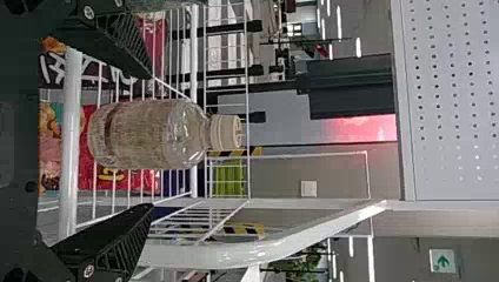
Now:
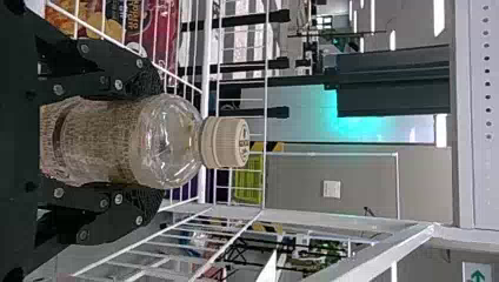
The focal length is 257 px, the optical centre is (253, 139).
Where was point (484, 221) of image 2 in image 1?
[423, 194]
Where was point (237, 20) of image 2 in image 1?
[212, 30]
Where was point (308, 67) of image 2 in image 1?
[281, 73]
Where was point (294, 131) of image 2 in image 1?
[272, 134]
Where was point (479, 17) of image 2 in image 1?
[409, 36]
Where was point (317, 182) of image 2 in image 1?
[295, 183]
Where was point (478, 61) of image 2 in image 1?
[411, 70]
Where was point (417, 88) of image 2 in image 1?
[379, 91]
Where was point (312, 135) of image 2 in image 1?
[288, 138]
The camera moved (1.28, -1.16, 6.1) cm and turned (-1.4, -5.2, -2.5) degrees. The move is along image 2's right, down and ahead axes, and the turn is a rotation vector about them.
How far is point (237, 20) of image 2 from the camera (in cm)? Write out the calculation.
Same point in image 1: (212, 30)
Lens distortion: small
With the camera's turn undone = (212, 30) rotated by (1.4, 5.2, 2.5) degrees = (240, 22)
Disparity in x = 240 - 237 = 3 px, too small to triangulate
Depth by eye: about 167.8 cm
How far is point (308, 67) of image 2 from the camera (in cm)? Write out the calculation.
Same point in image 1: (281, 73)
Lens distortion: small
With the camera's turn undone = (281, 73) rotated by (1.4, 5.2, 2.5) degrees = (308, 67)
Disparity in x = 308 - 308 = 0 px, too small to triangulate
Depth by eye: about 837.7 cm
